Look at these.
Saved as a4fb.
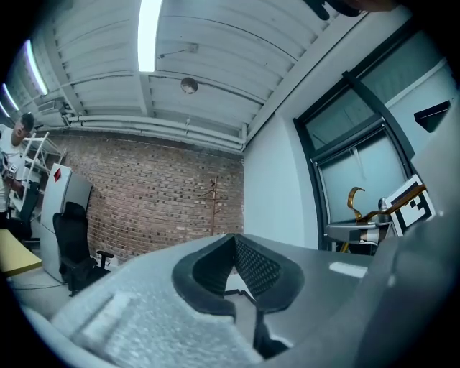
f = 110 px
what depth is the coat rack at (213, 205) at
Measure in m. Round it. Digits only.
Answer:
1.1
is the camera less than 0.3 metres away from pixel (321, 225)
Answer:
no
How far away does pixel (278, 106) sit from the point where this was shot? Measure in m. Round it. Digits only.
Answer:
1.2
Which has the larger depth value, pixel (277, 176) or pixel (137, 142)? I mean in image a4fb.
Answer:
pixel (137, 142)
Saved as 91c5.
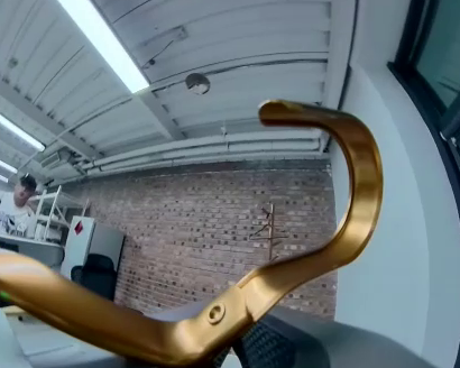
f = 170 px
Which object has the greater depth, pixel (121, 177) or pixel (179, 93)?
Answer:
pixel (121, 177)
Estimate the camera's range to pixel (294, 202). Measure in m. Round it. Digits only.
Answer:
1.7
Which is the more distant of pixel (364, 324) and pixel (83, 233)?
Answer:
pixel (83, 233)
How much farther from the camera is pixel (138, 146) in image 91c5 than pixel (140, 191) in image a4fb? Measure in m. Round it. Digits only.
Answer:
1.3
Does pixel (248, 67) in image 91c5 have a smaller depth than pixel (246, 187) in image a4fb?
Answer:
yes
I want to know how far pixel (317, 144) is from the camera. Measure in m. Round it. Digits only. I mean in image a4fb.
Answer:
1.2
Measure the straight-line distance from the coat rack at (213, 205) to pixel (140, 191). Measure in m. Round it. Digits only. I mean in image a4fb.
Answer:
1.2
